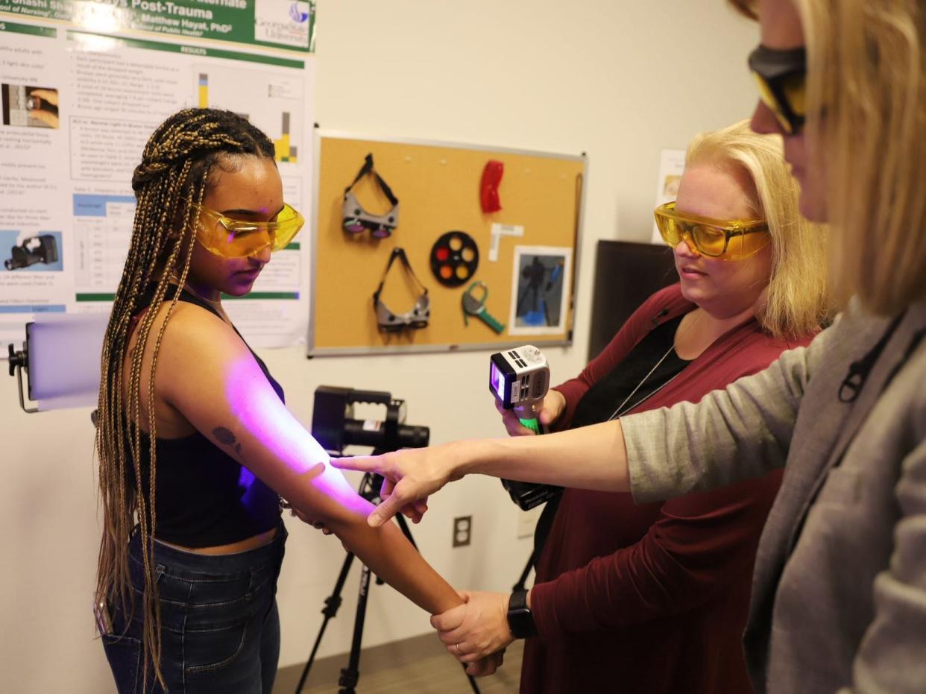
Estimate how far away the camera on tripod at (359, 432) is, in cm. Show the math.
Edges: (311, 420), (430, 430)
Real span across the view ≈ 28.3 cm
Span in pixels = √((430 - 311)² + (430 - 420)²) = 119 px
Focal length ≈ 710 px
Distance from the camera = focal length × real span / span in pixels = 710 × 28.3 / 119 = 168.8 cm
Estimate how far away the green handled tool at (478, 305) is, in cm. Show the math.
Edges: (473, 282), (497, 335)
Real span across the view ≈ 23.3 cm
Span in pixels = √((497 - 473)² + (335 - 282)²) = 58 px
Distance from the camera = focal length × real span / span in pixels = 710 × 23.3 / 58 = 285.2 cm
